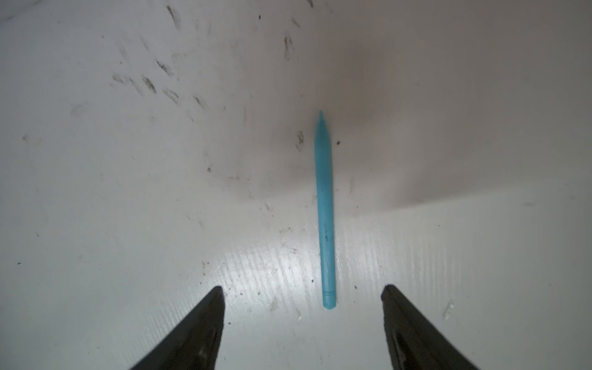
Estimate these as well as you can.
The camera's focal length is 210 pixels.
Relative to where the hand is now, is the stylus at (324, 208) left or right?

The stylus at (324, 208)? right.

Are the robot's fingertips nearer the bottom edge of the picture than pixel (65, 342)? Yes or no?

No.

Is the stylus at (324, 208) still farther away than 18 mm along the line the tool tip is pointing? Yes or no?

Yes.

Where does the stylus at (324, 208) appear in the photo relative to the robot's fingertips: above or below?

In the photo, the stylus at (324, 208) is above the robot's fingertips.

